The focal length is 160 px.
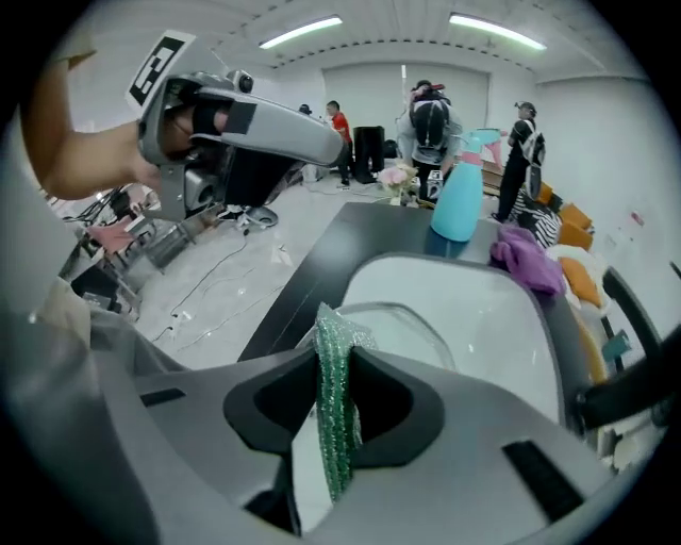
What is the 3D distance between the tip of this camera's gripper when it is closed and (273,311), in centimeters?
12.4

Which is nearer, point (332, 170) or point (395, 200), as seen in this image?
point (395, 200)

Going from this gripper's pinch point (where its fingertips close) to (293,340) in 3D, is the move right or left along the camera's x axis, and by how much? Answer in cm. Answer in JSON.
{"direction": "left", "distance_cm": 4.8}

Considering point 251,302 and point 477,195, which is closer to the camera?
point 477,195

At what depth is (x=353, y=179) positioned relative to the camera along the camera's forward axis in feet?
10.569

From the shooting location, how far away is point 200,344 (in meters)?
1.005

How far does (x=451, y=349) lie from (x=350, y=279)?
16.0cm

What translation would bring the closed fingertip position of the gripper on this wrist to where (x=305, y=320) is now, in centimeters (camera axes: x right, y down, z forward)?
(-3.5, 1.1, 8.4)

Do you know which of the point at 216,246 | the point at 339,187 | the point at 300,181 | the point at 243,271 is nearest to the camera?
the point at 243,271

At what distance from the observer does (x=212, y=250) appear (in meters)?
1.809

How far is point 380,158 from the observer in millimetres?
2691

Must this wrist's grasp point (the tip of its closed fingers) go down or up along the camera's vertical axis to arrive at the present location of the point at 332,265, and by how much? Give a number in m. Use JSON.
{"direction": "up", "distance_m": 0.059}

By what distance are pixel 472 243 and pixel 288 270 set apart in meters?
1.469

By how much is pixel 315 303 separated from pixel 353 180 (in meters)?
3.567

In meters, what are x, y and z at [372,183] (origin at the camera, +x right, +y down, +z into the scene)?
(0.656, -1.720, 2.960)

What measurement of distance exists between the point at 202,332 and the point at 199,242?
1.679 metres

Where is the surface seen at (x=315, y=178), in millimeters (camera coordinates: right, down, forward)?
(-558, -2053, 3311)

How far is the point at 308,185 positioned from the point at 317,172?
1.618 ft

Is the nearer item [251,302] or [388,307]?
[388,307]

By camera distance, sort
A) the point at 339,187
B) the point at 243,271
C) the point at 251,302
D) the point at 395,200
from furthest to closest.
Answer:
the point at 339,187
the point at 243,271
the point at 251,302
the point at 395,200

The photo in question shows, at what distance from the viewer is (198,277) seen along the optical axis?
58.48 inches

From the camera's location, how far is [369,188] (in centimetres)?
275.8

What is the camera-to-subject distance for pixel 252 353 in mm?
162

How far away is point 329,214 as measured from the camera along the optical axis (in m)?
2.196

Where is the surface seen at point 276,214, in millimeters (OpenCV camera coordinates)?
(-935, -800, 2181)

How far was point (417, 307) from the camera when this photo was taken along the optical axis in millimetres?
196

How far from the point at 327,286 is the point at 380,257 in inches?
3.97
